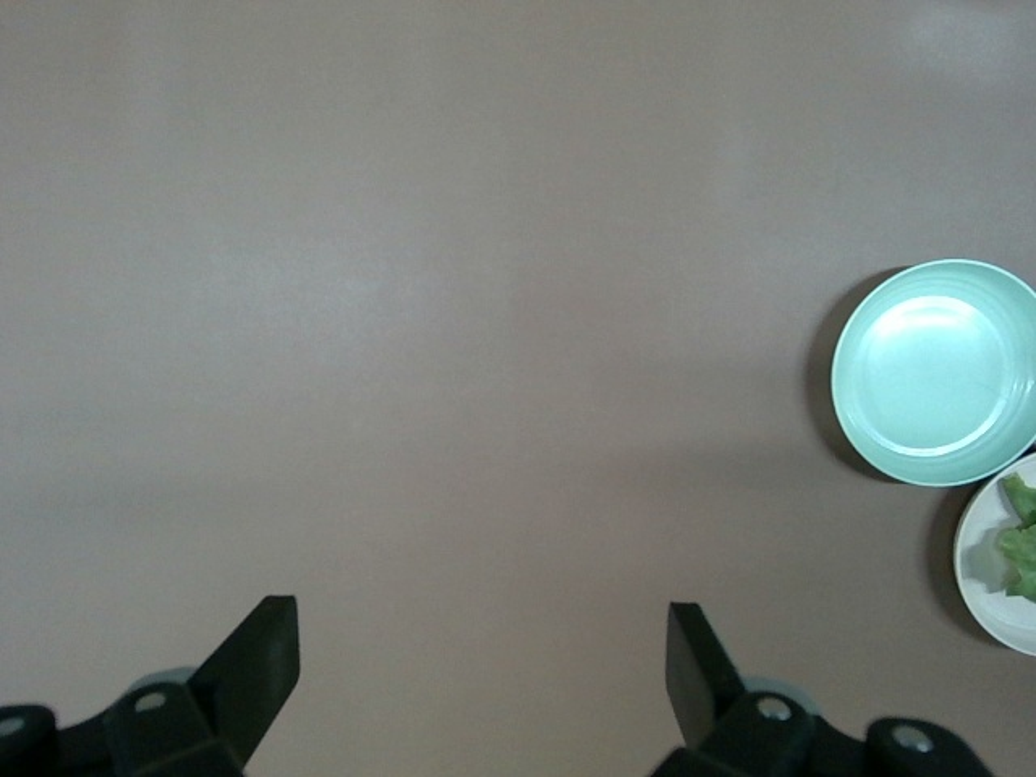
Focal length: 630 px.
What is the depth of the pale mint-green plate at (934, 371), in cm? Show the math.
Physical size ≈ 19.9 cm
Edge pixels: (933, 261), (933, 486)
Size in the image = 486 - 261 = 225 px
Distance = focal length · physical size / size in the image = 630 · 19.9 / 225 = 55.7 cm
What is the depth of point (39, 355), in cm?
57.8
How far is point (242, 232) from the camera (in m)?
0.563
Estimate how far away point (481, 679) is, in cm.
60.5
